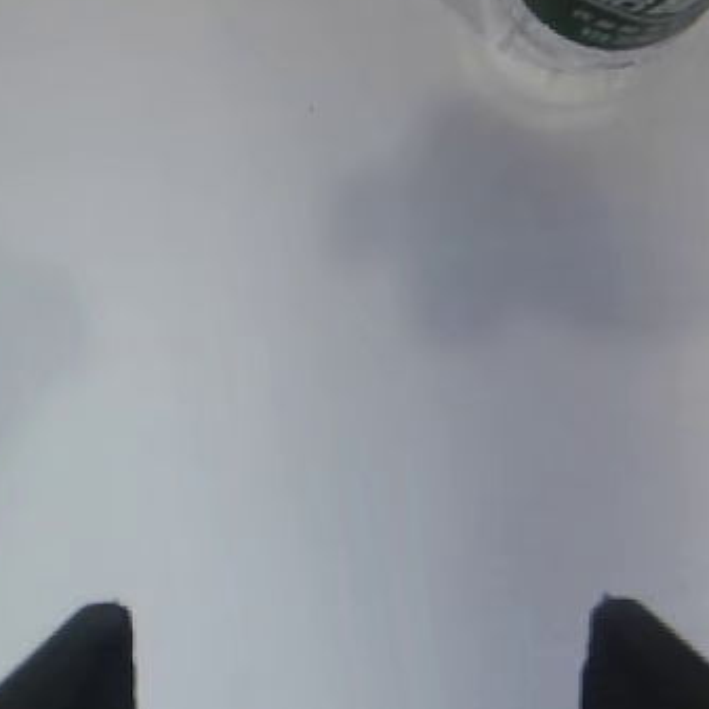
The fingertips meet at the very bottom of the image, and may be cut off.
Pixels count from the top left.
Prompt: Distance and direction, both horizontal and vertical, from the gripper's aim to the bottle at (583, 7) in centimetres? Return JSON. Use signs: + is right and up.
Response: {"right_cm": 5.1, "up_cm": 7.2}

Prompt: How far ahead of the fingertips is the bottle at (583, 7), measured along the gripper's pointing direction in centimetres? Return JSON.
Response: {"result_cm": 14.4}

